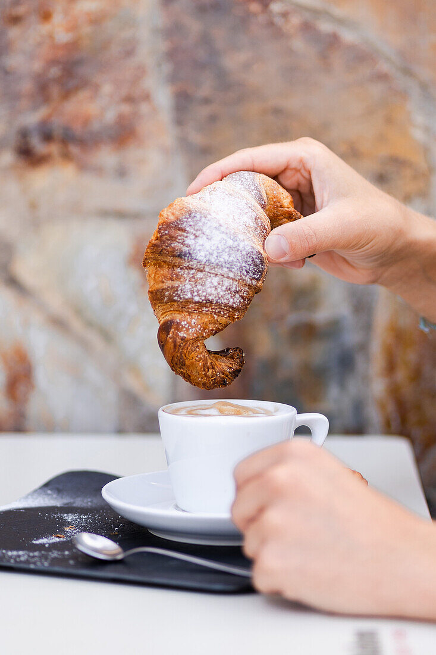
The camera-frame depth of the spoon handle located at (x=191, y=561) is 553 mm.
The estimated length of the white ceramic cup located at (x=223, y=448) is 106 mm.
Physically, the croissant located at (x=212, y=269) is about 143 mm in length.
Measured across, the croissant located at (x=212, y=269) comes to 80 mm.
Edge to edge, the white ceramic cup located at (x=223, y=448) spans 72 mm.
